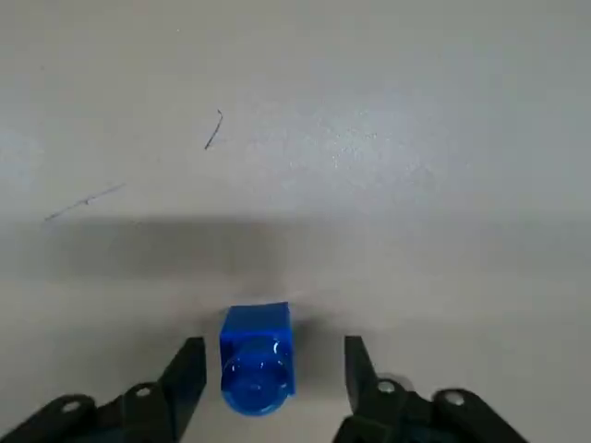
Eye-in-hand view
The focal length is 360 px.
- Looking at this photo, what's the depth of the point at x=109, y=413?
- roughly 10.1 cm
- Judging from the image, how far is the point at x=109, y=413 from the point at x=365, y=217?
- roughly 13.6 cm
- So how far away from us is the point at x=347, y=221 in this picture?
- roughly 18.6 cm
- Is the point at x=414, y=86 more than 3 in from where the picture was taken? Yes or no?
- yes
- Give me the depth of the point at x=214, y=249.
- roughly 18.3 cm
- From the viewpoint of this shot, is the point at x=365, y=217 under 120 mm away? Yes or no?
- no
